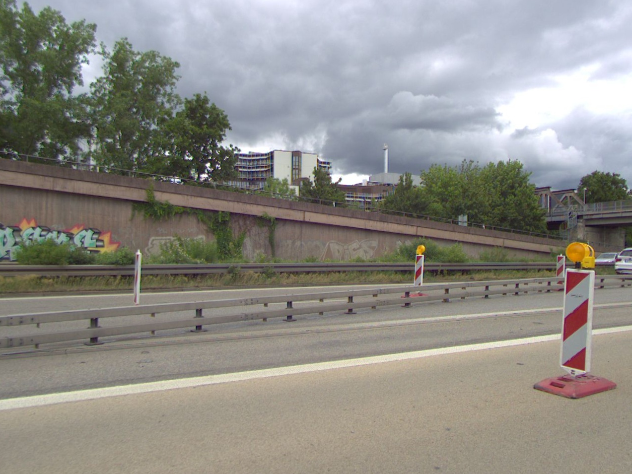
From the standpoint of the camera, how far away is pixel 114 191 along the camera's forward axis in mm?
26014

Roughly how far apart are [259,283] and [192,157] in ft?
81.5

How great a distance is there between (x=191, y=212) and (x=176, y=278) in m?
13.6

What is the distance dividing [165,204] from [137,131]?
55.8 feet

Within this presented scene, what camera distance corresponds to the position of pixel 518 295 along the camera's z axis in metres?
15.1

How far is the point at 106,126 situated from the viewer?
1512 inches

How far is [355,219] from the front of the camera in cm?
3471

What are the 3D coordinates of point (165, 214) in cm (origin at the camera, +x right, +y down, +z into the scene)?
(-867, -124, 2759)

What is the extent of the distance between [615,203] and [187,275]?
65771 mm

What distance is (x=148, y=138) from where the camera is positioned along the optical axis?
4568cm

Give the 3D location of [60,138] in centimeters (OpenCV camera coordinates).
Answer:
(-2103, -781, 3922)

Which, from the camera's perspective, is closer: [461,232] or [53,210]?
[53,210]

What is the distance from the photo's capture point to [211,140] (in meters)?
40.5

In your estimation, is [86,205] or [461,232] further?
[461,232]

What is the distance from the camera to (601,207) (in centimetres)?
6725

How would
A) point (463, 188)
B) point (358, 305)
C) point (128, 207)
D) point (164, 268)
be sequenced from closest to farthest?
point (358, 305) → point (164, 268) → point (128, 207) → point (463, 188)

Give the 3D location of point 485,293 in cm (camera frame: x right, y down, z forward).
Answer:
(525, 168, 1546)

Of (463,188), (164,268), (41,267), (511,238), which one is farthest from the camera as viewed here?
(463,188)

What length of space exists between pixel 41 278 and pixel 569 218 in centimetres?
7066

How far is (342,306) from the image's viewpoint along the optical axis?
11.6 metres

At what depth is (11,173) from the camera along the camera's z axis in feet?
76.8

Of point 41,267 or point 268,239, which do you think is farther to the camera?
point 268,239

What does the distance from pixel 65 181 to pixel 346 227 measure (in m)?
18.2
